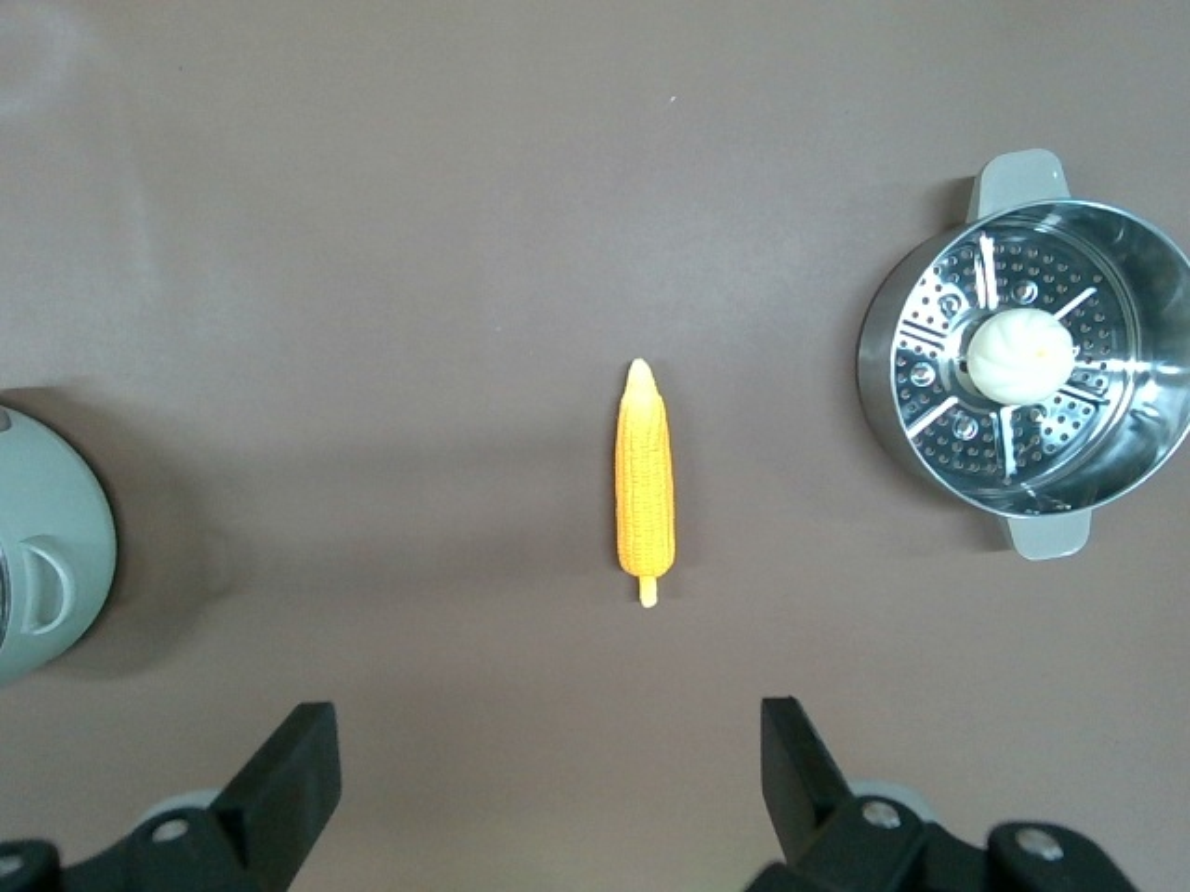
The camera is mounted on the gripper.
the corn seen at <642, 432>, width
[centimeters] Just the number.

4.7

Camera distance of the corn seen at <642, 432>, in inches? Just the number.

23.6

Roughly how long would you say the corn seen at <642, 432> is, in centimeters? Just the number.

21.2

